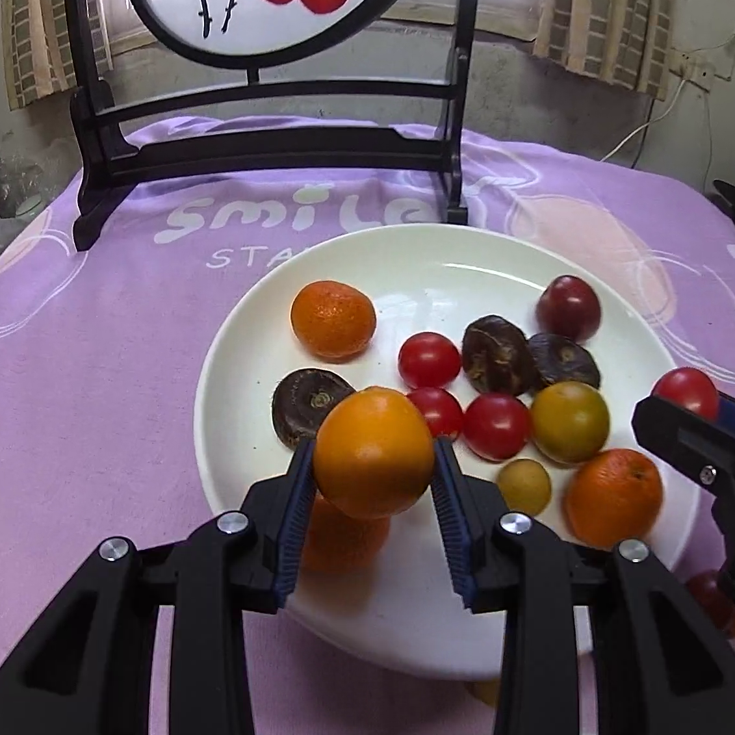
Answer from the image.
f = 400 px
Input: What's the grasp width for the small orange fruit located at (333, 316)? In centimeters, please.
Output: 4.3 centimeters
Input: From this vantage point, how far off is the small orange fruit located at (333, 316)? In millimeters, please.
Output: 193 millimeters
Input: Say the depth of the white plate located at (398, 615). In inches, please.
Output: 5.0 inches
